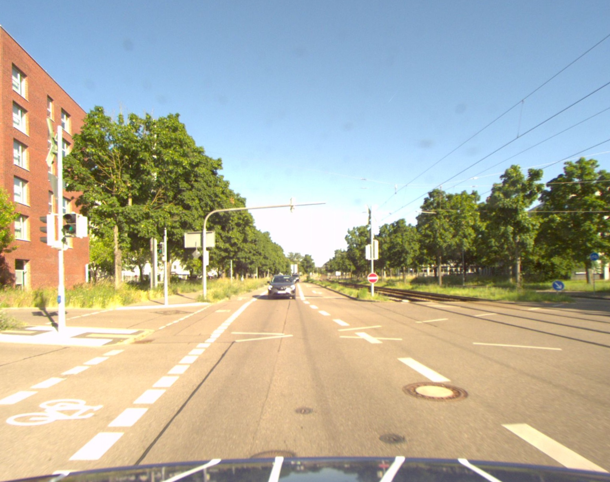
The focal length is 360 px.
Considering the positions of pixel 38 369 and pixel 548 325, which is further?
pixel 548 325

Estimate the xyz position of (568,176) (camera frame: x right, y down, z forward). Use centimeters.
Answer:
(2371, -558, 3522)

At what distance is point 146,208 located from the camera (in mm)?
18663

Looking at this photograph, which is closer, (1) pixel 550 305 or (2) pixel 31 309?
(2) pixel 31 309

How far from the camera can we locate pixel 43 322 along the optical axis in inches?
439

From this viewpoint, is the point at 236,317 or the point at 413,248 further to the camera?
the point at 413,248

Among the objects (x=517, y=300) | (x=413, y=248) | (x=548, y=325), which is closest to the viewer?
(x=548, y=325)

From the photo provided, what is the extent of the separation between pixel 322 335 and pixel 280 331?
1.34m

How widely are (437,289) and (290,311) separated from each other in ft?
68.0

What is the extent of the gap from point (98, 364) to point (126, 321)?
610 cm

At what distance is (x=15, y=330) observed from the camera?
30.1 feet

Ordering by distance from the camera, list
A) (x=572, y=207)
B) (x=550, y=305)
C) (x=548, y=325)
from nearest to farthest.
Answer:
1. (x=548, y=325)
2. (x=550, y=305)
3. (x=572, y=207)

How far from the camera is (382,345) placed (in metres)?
8.28

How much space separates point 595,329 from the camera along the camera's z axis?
10.6 metres

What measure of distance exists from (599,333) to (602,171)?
32.1 m

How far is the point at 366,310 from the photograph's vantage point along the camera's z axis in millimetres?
16167

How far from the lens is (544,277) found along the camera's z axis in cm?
5066

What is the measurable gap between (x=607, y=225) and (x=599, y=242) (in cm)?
149

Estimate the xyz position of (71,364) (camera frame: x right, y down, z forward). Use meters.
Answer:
(-4.60, 2.42, 6.47)

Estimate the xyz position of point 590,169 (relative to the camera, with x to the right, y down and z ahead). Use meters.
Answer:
(24.58, -5.97, 33.82)

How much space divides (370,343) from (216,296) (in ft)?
48.9

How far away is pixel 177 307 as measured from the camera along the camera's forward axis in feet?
56.4

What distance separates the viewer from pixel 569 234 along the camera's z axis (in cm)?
3481
